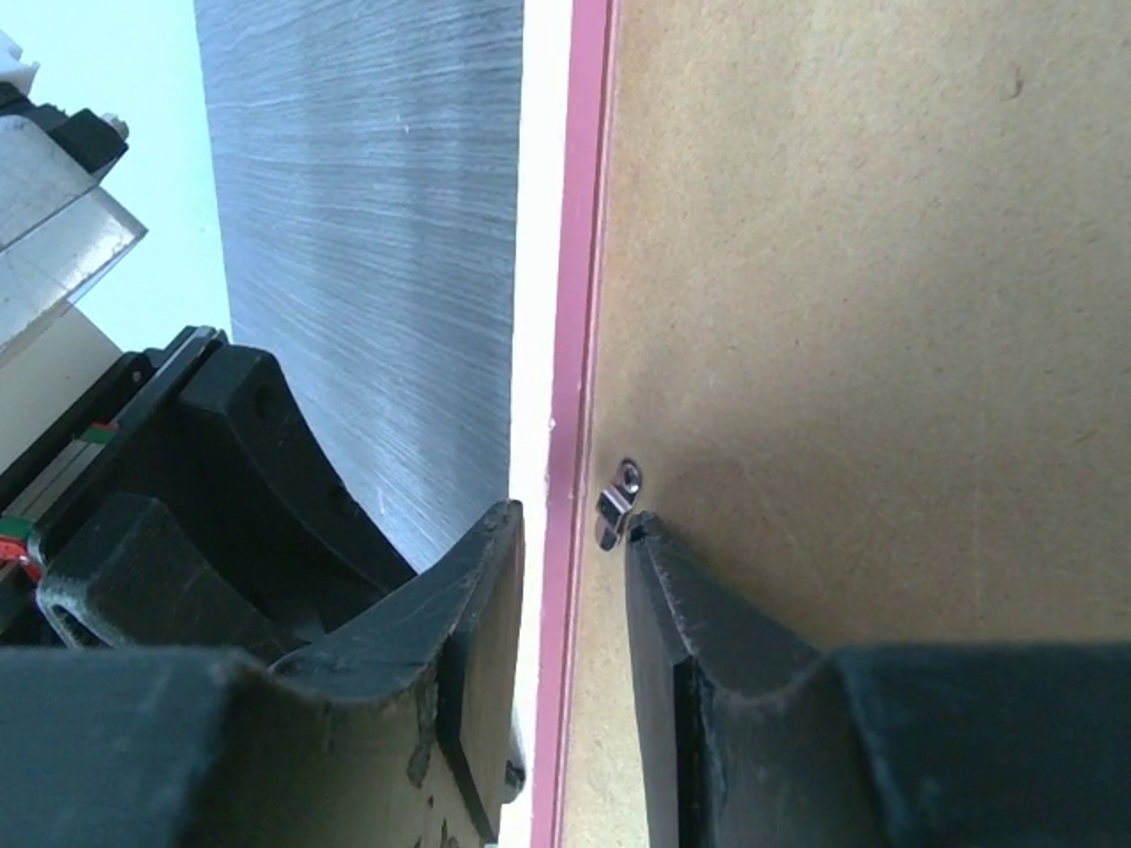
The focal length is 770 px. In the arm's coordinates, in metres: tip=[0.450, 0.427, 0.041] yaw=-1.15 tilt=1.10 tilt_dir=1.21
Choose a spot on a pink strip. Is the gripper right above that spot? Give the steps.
Pink strip: at (587, 265)
Going straight down, the gripper lands at: (647, 509)
Gap right in the image ≈ -0.013 m
Gap up in the image ≈ 0.050 m
Image right, in the arm's axes = (cos(yaw), sin(yaw)) = (cos(-1.15), sin(-1.15)) = (0.408, -0.913)
Image up, in the arm's axes = (-sin(yaw), cos(yaw)) = (0.913, 0.408)
Move = gap right × image right + gap up × image up = -0.013 × (0.408, -0.913) + 0.050 × (0.913, 0.408) = (0.040, 0.032) m
Goal = tip + move = (0.450, 0.427) + (0.040, 0.032) = (0.490, 0.459) m
Distance to move = √(0.040² + 0.032²) = 0.051 m
Lined up (within 0.02 m)? 0.051 ≥ 0.02, so no
